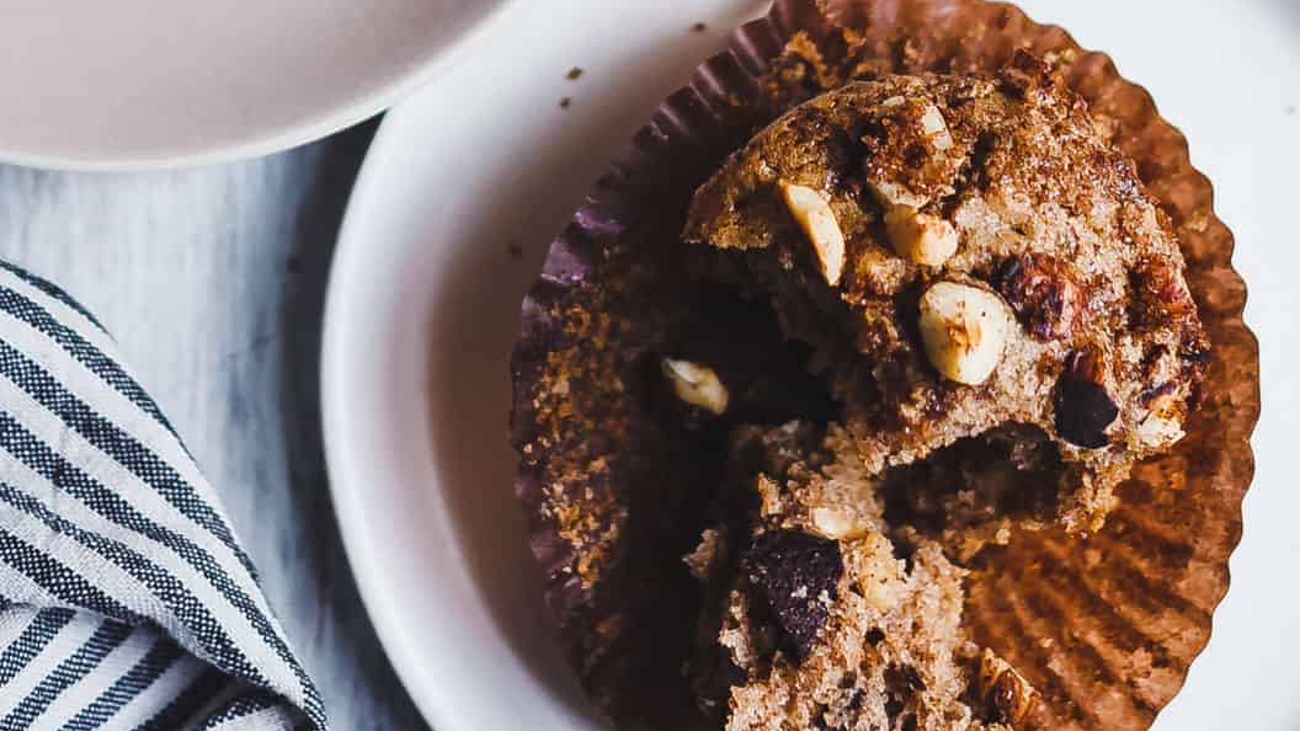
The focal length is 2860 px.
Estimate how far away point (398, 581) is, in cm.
40.6
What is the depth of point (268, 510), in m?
0.41
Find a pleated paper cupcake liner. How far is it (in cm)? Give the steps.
Position in the image: (665, 476)
Edges: (589, 202), (1187, 668)
Size in the image = √((1187 − 589)² + (668 − 202)²) = 758 px
Actual size ≈ 10.4 cm
Depth = focal length × actual size ÷ size in the image = 2860 × 10.4 ÷ 758 = 39.2 cm
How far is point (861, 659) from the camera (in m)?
0.37
